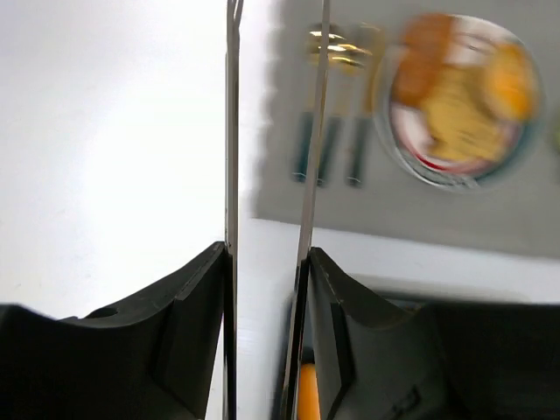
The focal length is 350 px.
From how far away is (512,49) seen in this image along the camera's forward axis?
0.402 meters

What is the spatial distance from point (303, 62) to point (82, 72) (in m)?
0.249

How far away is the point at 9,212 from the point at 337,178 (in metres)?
0.379

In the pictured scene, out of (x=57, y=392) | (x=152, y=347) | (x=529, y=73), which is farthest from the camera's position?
(x=529, y=73)

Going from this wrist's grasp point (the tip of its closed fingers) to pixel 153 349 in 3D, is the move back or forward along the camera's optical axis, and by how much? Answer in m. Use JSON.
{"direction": "back", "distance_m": 0.083}

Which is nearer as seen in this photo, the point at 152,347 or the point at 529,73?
the point at 152,347

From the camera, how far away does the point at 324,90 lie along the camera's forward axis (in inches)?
15.73

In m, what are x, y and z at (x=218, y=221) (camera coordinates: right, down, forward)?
(-0.073, 0.010, 0.408)

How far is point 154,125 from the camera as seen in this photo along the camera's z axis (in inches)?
15.47

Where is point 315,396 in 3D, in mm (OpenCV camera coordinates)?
(40, 207, 385)

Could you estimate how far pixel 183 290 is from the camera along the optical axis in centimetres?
9.3

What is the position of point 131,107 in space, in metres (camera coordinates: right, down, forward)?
(-0.169, -0.121, 0.389)

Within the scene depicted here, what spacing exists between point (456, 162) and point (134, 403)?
0.422 meters

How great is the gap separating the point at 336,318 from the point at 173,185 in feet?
1.169

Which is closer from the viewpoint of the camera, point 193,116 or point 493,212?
point 193,116

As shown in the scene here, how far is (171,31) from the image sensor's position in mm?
386

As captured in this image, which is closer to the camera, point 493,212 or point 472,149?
point 472,149

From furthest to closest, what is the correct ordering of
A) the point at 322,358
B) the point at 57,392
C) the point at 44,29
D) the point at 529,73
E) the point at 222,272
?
1. the point at 529,73
2. the point at 44,29
3. the point at 222,272
4. the point at 322,358
5. the point at 57,392

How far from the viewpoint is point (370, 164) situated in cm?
41.1

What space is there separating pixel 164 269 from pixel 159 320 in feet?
1.159

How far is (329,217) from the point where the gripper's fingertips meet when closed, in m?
0.270

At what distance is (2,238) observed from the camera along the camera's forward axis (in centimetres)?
38.8

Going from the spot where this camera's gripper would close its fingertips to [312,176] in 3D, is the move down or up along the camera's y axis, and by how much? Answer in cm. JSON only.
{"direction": "up", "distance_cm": 6.0}

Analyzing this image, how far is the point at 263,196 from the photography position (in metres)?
0.401

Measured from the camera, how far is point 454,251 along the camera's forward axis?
43.4 centimetres

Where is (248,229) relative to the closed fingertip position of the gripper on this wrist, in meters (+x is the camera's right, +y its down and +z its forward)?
(-0.031, 0.003, 0.262)

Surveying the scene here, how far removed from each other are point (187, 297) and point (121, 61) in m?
0.385
